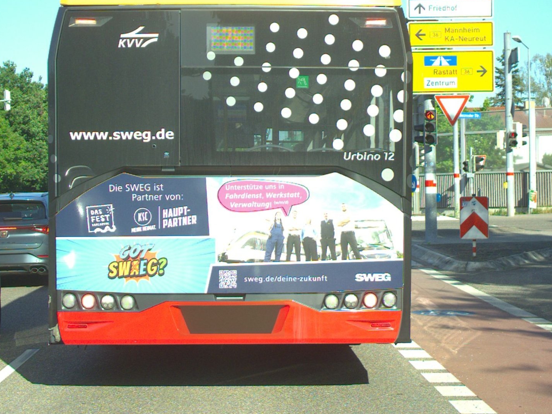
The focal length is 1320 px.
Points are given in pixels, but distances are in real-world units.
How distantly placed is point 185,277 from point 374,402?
161cm

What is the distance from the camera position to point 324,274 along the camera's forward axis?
9084mm

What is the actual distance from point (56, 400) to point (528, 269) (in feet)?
49.5

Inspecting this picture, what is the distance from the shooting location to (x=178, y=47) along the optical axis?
29.6 feet

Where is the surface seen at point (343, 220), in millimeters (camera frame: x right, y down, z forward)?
(460, 95, 9072)

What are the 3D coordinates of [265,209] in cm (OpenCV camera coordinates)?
(-8, 2, 948)

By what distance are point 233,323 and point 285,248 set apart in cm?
65

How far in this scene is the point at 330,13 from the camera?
904cm

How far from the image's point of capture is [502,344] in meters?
12.6

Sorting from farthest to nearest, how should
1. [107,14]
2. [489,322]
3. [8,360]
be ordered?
1. [489,322]
2. [8,360]
3. [107,14]

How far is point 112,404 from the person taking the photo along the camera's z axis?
914 cm

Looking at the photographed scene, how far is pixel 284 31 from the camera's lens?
29.5 ft

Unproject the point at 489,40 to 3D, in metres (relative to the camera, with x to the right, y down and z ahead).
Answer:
(4.97, -3.84, 30.68)

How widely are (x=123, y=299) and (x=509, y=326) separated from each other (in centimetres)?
637

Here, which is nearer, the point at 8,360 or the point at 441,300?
the point at 8,360

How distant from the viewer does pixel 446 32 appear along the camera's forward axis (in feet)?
101

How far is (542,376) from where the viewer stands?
10.6 meters

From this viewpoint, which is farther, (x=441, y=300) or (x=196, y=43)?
(x=441, y=300)

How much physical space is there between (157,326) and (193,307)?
277mm

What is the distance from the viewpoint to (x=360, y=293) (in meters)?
9.09

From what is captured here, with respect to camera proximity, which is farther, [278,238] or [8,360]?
[8,360]

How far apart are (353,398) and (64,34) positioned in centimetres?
327

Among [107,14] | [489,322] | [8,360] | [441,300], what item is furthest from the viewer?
[441,300]
